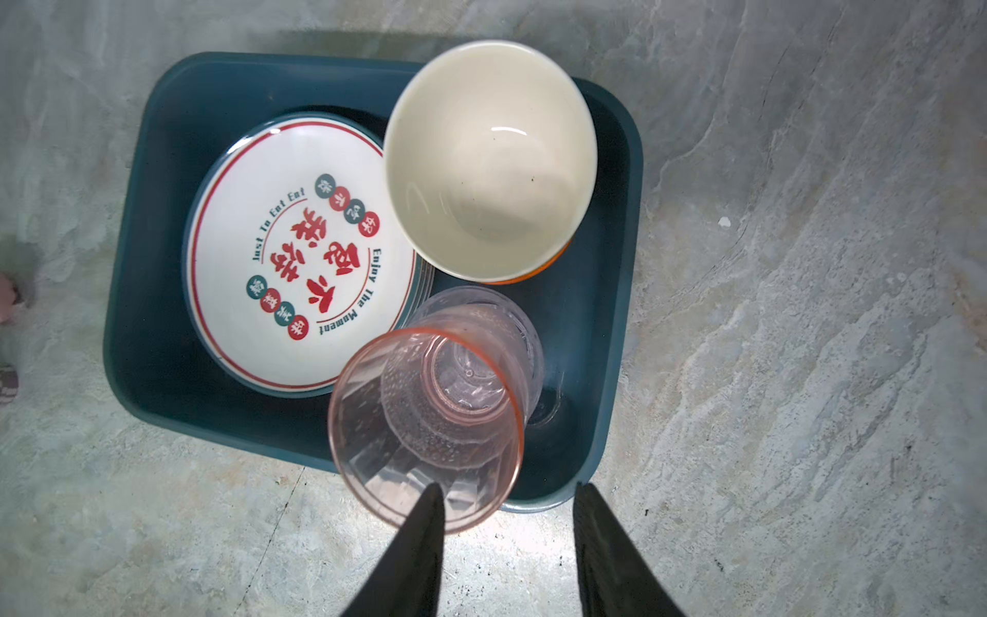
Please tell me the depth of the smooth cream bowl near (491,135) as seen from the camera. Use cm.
The smooth cream bowl near (491,135) sits about 22.1 cm away.
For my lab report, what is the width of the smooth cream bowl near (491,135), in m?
Around 0.112 m across.
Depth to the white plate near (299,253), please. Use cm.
Depth: 27.6 cm.
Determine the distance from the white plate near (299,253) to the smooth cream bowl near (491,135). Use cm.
Estimated: 17.7 cm.
